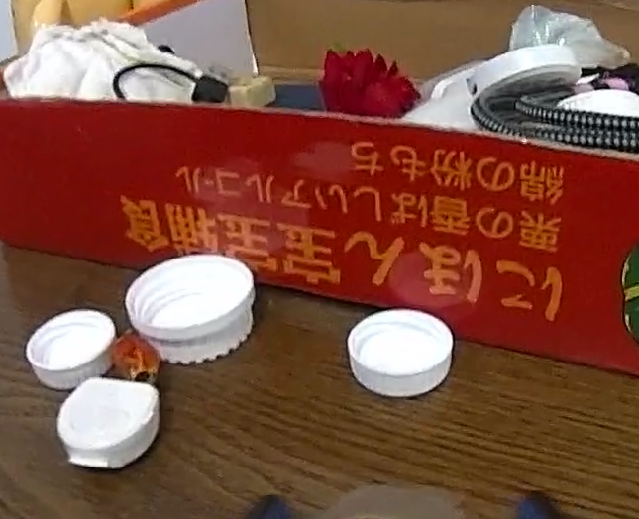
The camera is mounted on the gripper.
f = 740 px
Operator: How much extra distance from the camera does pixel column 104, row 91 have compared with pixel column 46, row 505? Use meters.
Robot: 0.116 metres
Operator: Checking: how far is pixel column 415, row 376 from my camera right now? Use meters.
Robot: 0.202 metres
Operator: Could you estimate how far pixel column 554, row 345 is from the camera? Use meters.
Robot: 0.210 metres
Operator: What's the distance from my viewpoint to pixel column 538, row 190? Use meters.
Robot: 0.185 metres
